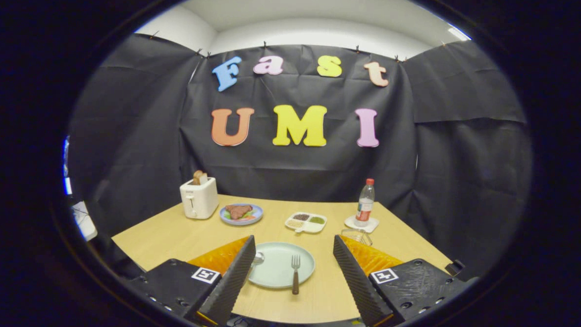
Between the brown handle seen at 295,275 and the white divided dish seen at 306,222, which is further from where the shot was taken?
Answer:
white divided dish
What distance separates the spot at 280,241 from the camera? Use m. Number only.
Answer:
0.48
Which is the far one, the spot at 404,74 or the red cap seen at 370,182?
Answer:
spot at 404,74
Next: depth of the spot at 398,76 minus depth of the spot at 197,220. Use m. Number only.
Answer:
0.32
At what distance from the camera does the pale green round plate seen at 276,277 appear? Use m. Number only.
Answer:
0.29
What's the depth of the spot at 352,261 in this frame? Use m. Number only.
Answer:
0.08
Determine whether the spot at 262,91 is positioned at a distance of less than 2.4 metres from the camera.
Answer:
Yep.
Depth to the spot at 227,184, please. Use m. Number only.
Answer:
1.03
